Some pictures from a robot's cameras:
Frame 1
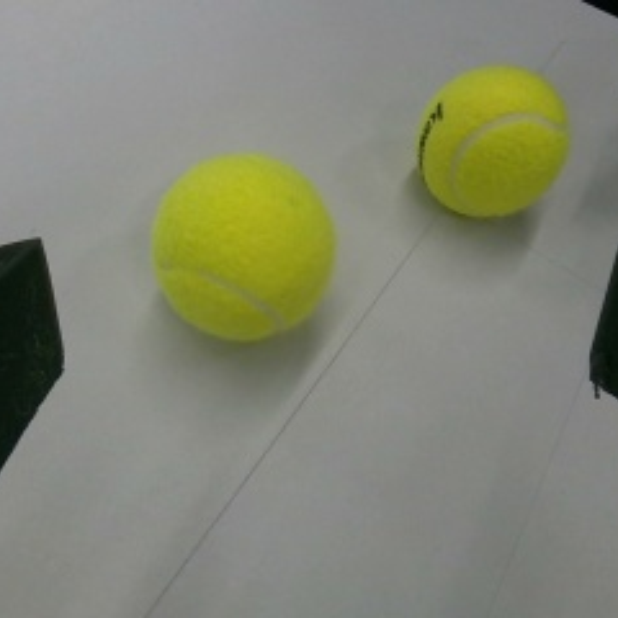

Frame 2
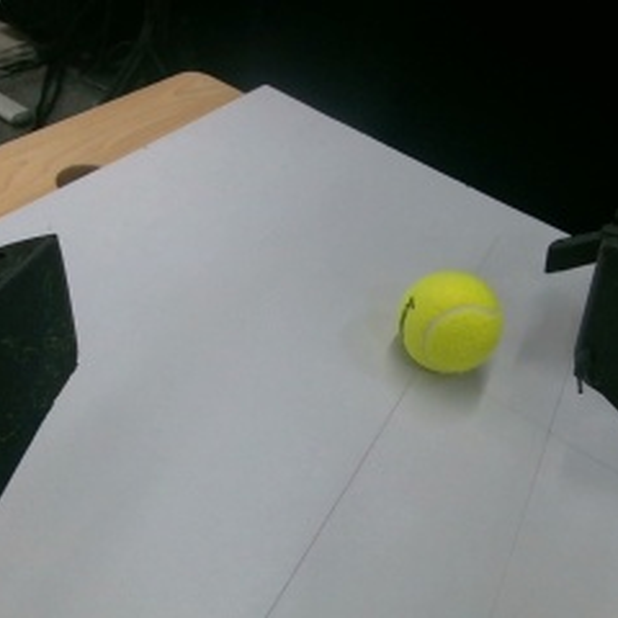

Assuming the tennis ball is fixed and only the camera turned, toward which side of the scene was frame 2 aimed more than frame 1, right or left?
left

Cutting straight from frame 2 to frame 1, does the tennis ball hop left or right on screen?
left

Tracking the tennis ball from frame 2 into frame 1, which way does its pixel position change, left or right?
left

